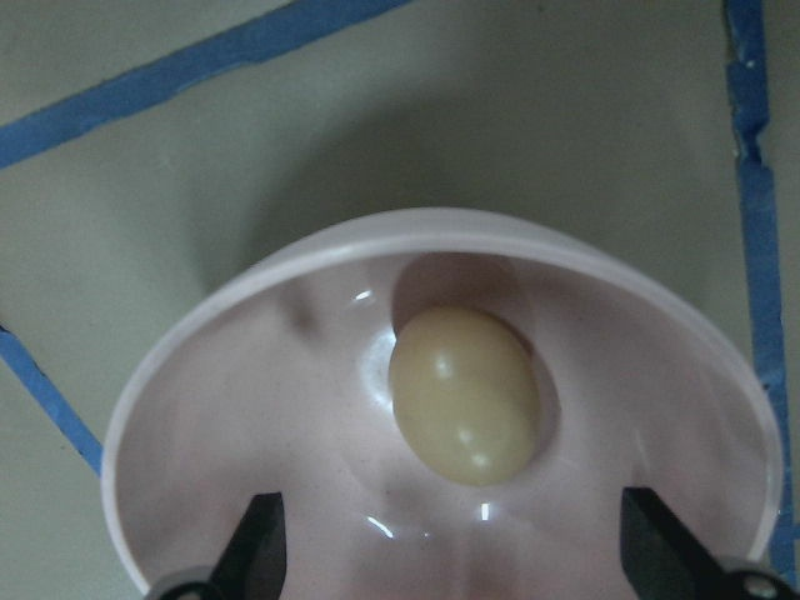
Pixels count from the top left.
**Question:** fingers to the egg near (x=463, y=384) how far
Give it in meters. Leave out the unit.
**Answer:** 0.035

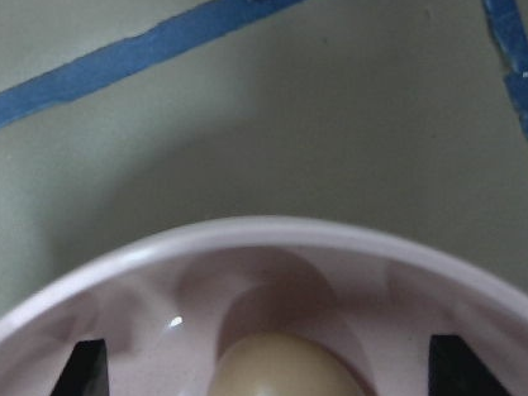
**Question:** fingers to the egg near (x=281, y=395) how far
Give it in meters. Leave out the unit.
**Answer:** 0.019

